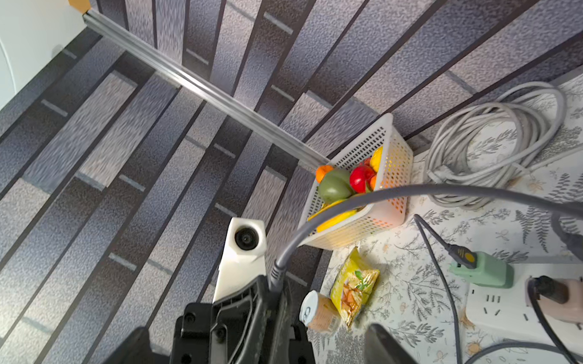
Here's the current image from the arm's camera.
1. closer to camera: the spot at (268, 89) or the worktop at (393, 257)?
worktop at (393, 257)
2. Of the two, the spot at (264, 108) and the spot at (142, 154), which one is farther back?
spot at (264, 108)
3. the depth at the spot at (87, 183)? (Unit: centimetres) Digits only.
67.2
